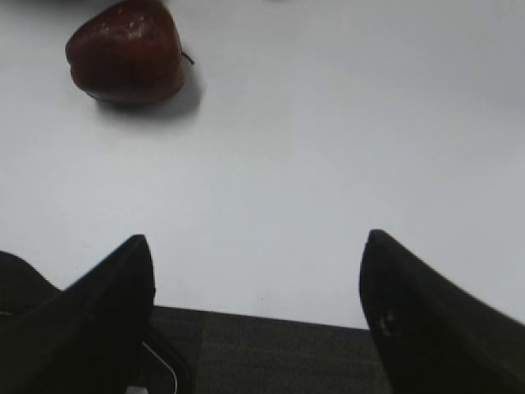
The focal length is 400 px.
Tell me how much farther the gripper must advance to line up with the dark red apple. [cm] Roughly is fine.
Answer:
18 centimeters.
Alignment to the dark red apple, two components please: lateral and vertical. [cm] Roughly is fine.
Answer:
8 centimeters left, 4 centimeters up.
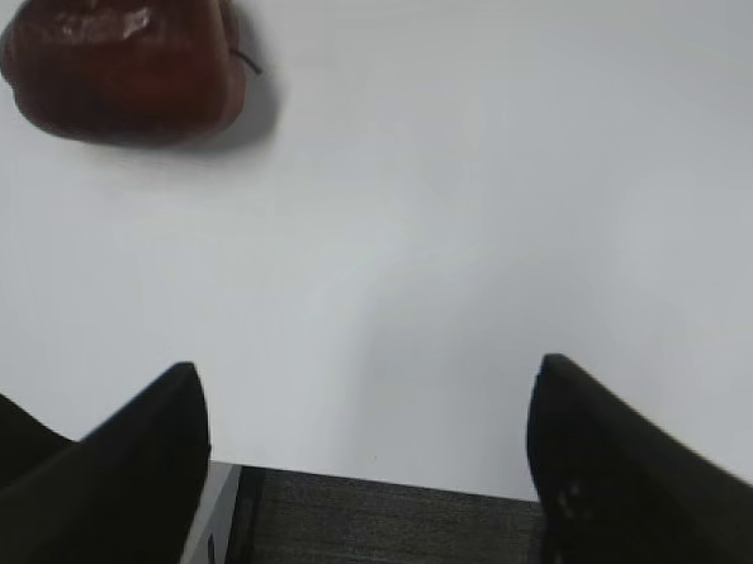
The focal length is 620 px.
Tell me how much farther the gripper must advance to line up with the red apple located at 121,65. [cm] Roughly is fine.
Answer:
11 centimeters.
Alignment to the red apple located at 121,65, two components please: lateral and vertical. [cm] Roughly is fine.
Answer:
8 centimeters left, 5 centimeters up.
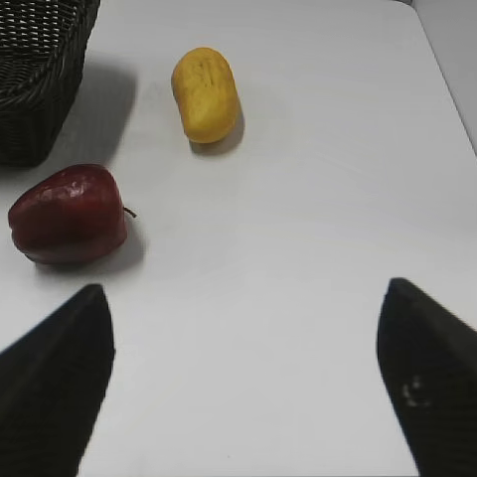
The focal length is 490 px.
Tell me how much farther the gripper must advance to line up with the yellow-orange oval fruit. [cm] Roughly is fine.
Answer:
35 centimeters.
